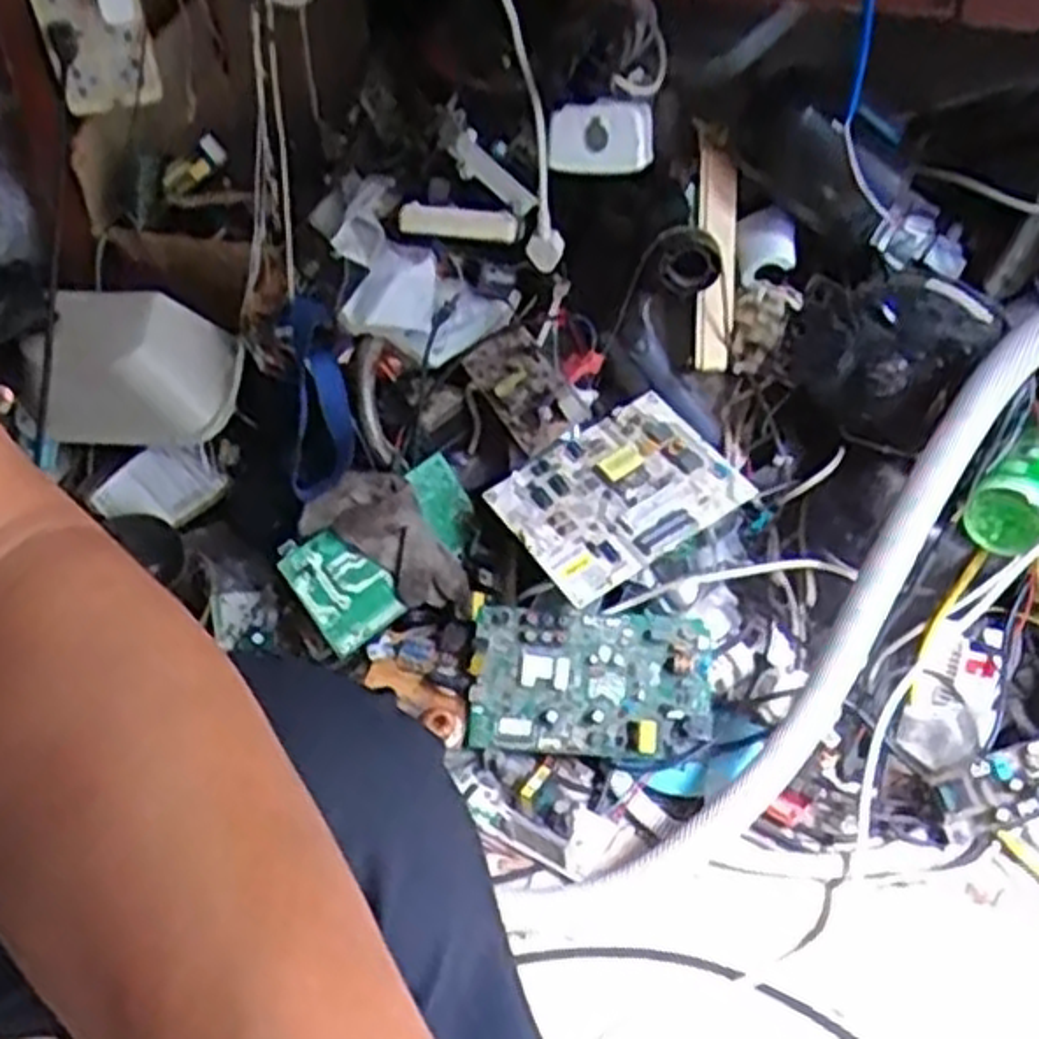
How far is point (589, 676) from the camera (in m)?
0.920
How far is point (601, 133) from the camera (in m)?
0.879
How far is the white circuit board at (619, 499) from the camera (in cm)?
93.9
